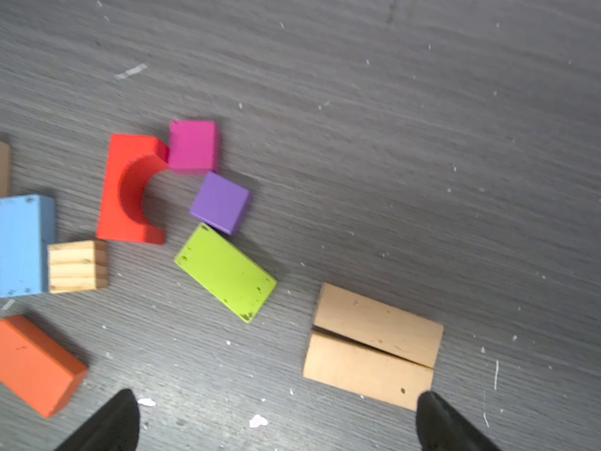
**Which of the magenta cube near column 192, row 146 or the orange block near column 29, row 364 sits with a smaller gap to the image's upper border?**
the magenta cube

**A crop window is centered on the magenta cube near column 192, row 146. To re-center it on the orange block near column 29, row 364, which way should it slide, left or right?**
left

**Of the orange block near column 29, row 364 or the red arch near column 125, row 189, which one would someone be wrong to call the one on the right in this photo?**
the orange block

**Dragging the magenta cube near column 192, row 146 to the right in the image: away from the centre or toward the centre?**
toward the centre

